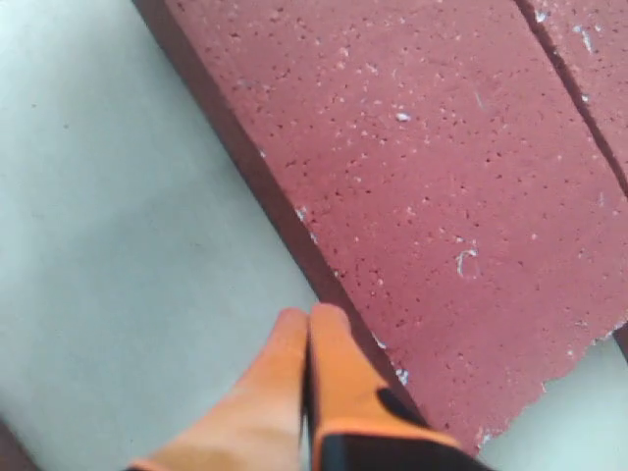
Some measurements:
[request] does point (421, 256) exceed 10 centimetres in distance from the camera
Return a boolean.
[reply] True
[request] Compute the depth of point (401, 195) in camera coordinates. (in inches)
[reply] The camera is 6.7 inches from point (401, 195).
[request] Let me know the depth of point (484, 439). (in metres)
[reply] Around 0.170 metres.
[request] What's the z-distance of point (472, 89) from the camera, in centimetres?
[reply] Its depth is about 18.0 centimetres.
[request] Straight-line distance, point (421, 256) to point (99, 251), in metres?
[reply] They're about 0.122 metres apart.
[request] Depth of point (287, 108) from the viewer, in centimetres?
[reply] About 16.2 centimetres.
